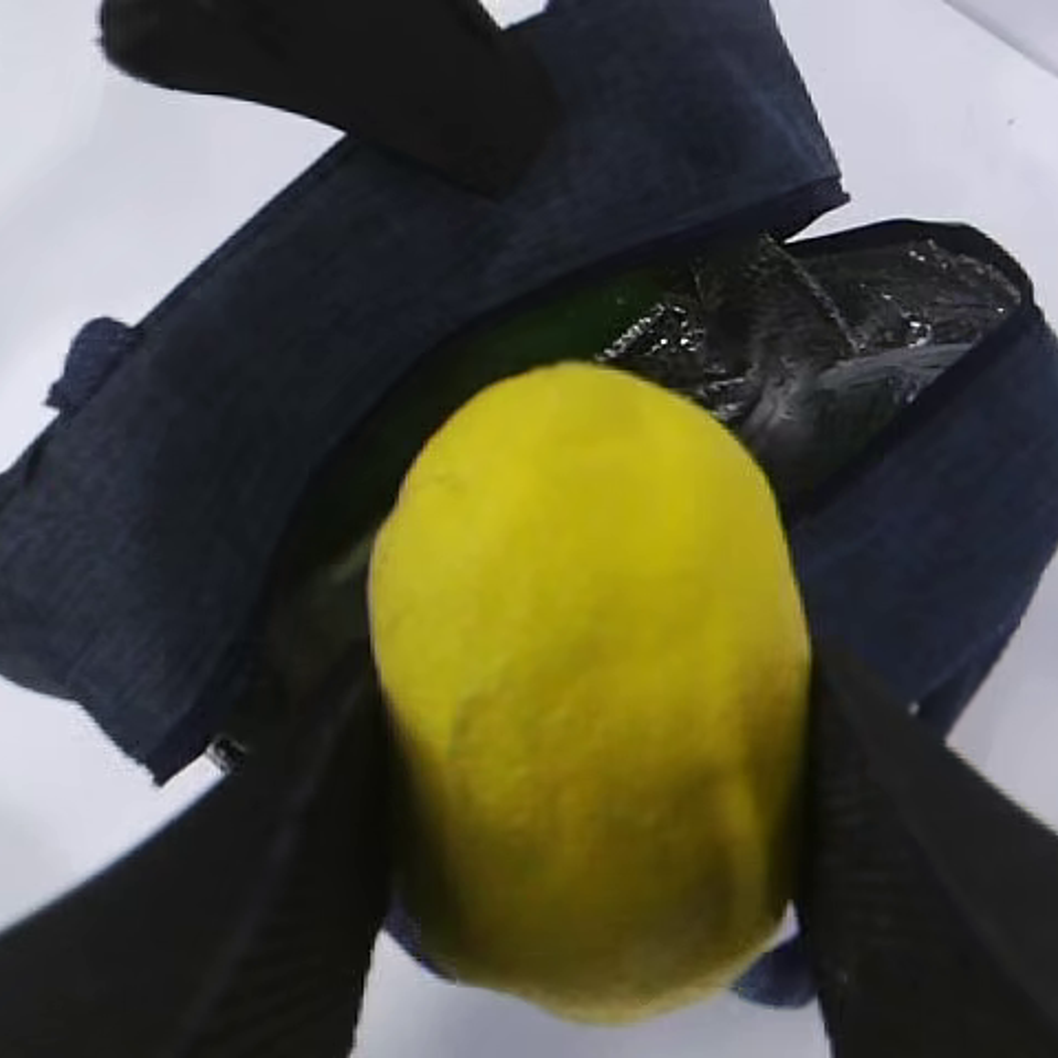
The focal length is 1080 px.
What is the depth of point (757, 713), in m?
0.10
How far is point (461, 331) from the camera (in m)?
0.20
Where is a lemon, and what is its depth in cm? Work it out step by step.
Location: (589, 629)
Edges: (390, 715), (808, 669)
Size in the image = sqrt((808 - 390)^2 + (715 - 669)^2) = 421 px
Actual size ≈ 4.2 cm
Distance = focal length * actual size / size in the image = 1080 * 4.2 / 421 = 10.8 cm
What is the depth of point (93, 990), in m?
0.06
